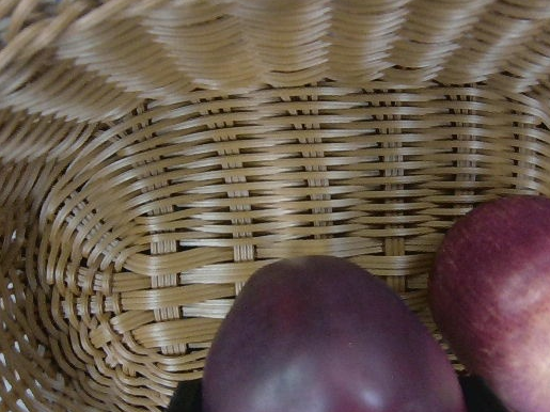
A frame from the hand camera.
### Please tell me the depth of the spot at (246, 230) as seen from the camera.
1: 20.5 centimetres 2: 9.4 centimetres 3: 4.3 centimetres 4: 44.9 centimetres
1

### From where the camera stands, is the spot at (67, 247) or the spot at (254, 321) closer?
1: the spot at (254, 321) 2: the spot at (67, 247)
1

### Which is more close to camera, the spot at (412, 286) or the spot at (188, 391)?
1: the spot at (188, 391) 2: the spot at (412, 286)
1

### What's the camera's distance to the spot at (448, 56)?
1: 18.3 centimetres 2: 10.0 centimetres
1

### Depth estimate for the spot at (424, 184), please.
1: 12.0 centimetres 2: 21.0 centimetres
2

